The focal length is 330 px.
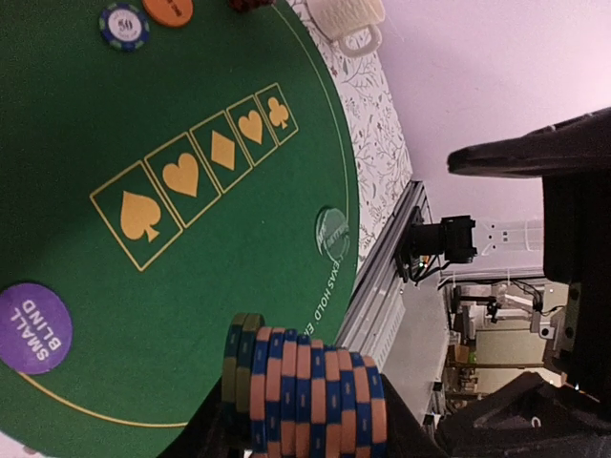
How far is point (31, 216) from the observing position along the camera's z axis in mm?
127

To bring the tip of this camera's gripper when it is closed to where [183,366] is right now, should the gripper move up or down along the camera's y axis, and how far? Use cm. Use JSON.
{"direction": "down", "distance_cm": 4.4}

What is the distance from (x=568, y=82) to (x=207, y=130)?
732mm

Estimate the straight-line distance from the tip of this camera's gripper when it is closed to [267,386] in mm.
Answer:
33

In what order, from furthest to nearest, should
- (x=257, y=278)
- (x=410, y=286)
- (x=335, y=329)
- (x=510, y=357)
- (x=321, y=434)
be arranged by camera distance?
(x=510, y=357) → (x=410, y=286) → (x=335, y=329) → (x=257, y=278) → (x=321, y=434)

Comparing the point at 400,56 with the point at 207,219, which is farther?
the point at 400,56

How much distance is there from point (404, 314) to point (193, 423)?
0.57 metres

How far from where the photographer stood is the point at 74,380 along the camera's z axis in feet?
0.44

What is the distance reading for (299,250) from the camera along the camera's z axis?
12.53 inches

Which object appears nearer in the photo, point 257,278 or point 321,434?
point 321,434

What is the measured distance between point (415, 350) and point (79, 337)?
64.3cm

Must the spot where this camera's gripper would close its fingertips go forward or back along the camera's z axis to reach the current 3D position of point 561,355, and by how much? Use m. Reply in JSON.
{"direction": "forward", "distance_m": 0.024}

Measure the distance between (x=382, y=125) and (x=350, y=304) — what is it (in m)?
0.35

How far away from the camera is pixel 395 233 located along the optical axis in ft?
1.86

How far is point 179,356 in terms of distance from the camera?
0.19 m

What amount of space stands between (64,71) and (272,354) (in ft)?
0.63

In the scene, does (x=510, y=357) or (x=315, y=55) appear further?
(x=510, y=357)

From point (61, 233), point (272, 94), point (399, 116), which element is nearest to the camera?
point (61, 233)

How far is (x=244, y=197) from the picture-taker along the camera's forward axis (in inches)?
10.32

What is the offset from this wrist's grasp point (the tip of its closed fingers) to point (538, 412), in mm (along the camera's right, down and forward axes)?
(103, 31, 6)

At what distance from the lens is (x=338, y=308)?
1.213 ft

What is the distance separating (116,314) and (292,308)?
171 mm

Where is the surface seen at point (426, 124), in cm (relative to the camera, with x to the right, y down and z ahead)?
(28.8, -23.3, 70.0)

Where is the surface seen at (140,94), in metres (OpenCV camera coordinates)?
(-0.107, -0.086, 0.186)

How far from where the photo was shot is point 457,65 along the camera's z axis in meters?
0.60

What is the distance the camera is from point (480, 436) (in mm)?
87

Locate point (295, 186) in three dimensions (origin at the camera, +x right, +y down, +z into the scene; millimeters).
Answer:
(-7, -38, 323)
